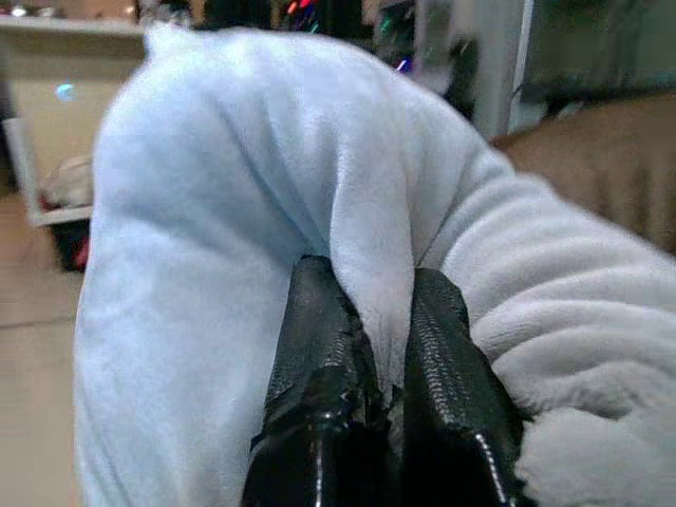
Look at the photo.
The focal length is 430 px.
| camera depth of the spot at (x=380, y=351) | 7 cm |
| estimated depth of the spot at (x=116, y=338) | 10 cm |
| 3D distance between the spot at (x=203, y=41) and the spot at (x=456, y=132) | 7 cm |
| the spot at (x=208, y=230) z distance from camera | 10 cm |
